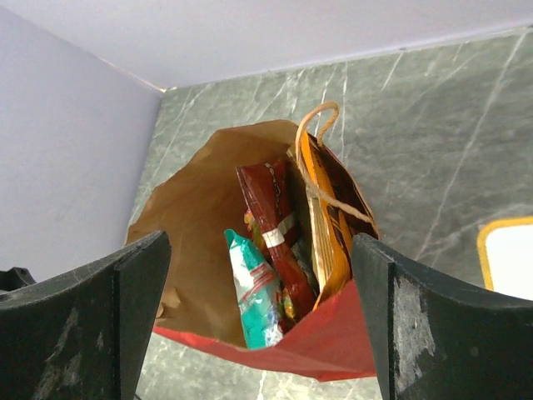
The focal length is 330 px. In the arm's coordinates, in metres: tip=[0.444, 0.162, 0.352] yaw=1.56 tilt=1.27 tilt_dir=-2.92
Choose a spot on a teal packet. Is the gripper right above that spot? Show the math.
Teal packet: at (258, 285)
Where the gripper would land: (429, 278)
Gap right in the image ~ -0.153 m
Gap up in the image ~ -0.011 m
Image right, in the arm's axes = (cos(yaw), sin(yaw)) = (cos(1.56), sin(1.56)) = (0.011, 1.000)
Image up, in the arm's axes = (-sin(yaw), cos(yaw)) = (-1.000, 0.011)
Move = gap right * image right + gap up * image up = -0.153 * (0.011, 1.000) + (-0.011) * (-1.000, 0.011) = (0.009, -0.153) m
Goal = tip + move = (0.444, 0.162) + (0.009, -0.153) = (0.453, 0.009) m
Distance to move = sqrt(0.009**2 + (-0.153)**2) = 0.153 m
Lined up (within 0.02 m)? 0.153 >= 0.02, so no
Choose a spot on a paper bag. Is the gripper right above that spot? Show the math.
Paper bag: at (201, 203)
Where the gripper would land: (429, 278)
Gap right in the image ~ -0.254 m
Gap up in the image ~ 0.103 m
Image right, in the arm's axes = (cos(yaw), sin(yaw)) = (cos(1.56), sin(1.56)) = (0.011, 1.000)
Image up, in the arm's axes = (-sin(yaw), cos(yaw)) = (-1.000, 0.011)
Move = gap right * image right + gap up * image up = -0.254 * (0.011, 1.000) + 0.103 * (-1.000, 0.011) = (-0.106, -0.253) m
Goal = tip + move = (0.444, 0.162) + (-0.106, -0.253) = (0.338, -0.091) m
Distance to move = sqrt((-0.106)**2 + (-0.253)**2) = 0.274 m
Lined up (within 0.02 m)? 0.274 >= 0.02, so no
